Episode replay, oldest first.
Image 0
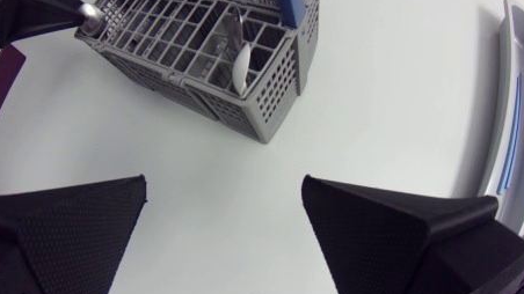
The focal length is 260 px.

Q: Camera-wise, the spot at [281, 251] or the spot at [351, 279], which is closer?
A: spot at [351, 279]
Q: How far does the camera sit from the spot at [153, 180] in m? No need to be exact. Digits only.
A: 0.28
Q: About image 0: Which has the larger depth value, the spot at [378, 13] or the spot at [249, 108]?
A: spot at [378, 13]
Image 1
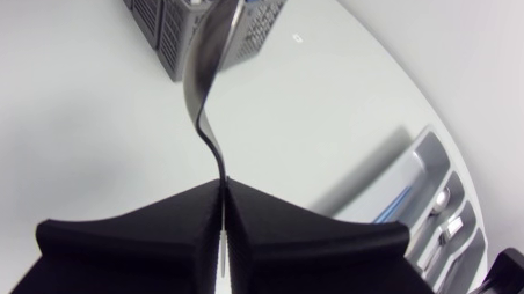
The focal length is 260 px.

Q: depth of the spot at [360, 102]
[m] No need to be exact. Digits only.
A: 0.43
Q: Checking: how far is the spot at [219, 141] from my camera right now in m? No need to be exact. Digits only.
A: 0.30
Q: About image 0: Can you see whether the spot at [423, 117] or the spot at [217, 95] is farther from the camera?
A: spot at [423, 117]
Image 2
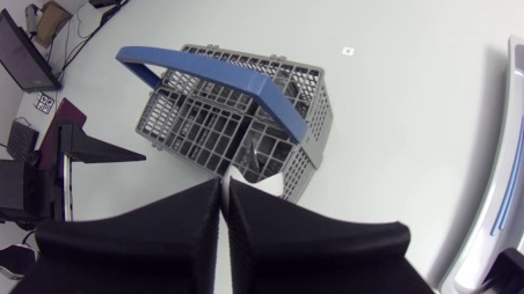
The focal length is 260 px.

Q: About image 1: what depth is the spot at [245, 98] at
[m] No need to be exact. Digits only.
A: 0.34
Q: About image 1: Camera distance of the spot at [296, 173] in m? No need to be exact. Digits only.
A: 0.32
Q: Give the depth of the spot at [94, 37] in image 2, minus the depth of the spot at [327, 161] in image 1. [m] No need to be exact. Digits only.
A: 0.43
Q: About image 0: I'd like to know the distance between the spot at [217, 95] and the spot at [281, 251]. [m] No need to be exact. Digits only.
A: 0.17
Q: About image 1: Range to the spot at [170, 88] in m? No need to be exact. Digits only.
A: 0.30
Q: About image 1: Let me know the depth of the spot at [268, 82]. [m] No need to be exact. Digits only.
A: 0.37
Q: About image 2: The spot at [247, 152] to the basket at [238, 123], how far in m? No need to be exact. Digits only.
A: 0.03
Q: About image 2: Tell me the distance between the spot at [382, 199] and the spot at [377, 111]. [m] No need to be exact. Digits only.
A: 0.12
